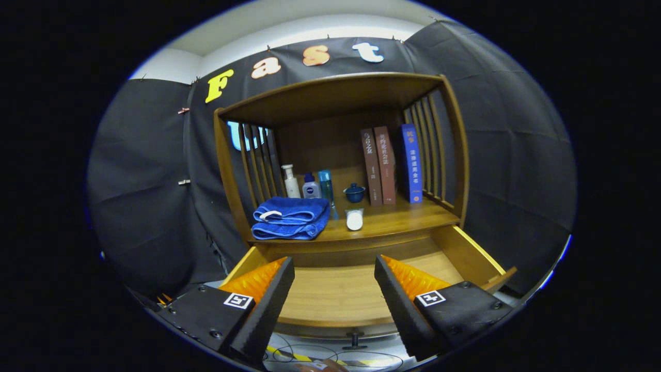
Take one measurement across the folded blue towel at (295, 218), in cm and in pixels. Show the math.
Actual size ≈ 19.5 cm
Endpoints: (253, 218), (329, 218)
Size in the image = 329 - 253 = 76 px
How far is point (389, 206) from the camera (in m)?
0.492
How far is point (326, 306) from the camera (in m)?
0.285
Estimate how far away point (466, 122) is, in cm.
65.3
